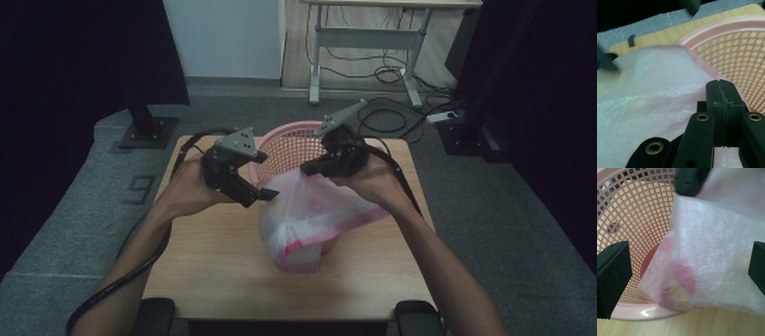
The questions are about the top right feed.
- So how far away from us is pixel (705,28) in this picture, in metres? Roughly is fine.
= 0.19
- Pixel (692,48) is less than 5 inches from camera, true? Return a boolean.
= false
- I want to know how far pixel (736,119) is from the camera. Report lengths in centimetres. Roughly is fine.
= 7
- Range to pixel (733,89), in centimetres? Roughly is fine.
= 9
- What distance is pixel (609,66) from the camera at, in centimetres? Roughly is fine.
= 12
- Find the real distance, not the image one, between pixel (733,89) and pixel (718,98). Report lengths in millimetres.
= 16
